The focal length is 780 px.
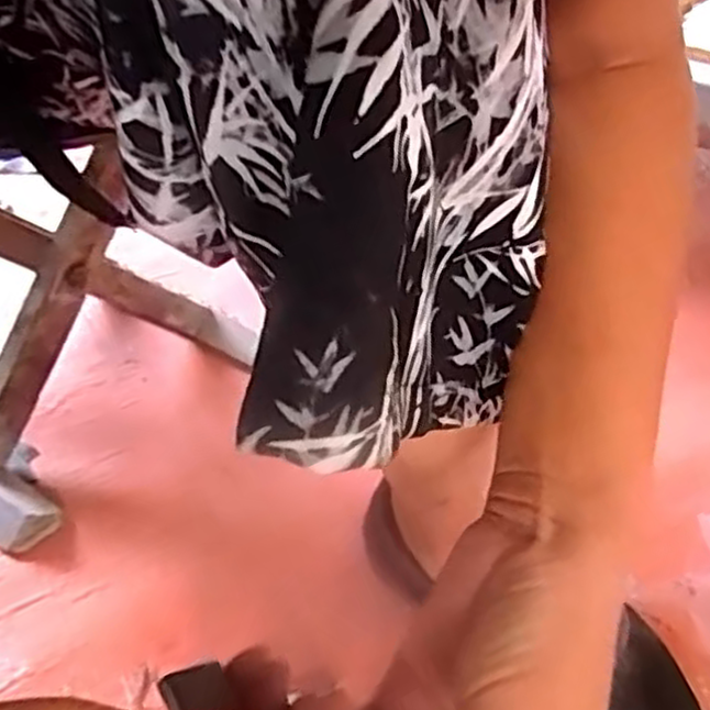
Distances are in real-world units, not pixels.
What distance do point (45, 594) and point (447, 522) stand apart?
0.942 ft

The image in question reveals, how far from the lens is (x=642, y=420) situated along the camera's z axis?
0.260 meters

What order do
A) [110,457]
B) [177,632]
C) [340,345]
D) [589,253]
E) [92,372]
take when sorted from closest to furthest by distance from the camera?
[340,345] < [589,253] < [177,632] < [110,457] < [92,372]

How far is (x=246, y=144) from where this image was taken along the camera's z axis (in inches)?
9.55

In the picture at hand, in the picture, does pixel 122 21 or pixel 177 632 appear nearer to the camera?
pixel 122 21

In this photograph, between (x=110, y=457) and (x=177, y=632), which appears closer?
(x=177, y=632)

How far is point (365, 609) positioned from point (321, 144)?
394 mm

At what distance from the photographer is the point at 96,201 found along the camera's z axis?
45.4 centimetres

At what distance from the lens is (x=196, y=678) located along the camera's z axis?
1.009 ft

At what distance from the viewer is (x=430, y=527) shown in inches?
16.05

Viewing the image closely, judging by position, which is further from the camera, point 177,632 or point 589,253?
point 177,632

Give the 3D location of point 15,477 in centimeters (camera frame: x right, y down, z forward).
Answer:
(-22.2, 8.2, 62.5)

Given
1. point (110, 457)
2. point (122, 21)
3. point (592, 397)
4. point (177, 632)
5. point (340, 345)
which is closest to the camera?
point (340, 345)

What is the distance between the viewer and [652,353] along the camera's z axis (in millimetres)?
267

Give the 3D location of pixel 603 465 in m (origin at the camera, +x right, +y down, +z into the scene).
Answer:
(0.084, 0.037, 0.252)

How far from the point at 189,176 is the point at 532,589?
0.556 feet

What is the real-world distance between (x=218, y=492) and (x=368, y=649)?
0.540 ft

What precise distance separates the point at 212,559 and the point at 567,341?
344 mm

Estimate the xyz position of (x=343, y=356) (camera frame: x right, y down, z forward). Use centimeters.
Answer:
(-0.1, 0.0, 20.3)

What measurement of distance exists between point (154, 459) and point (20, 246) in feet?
0.574

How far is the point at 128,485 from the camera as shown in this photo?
2.054 feet

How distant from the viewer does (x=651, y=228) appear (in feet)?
0.946

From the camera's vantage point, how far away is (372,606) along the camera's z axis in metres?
0.521
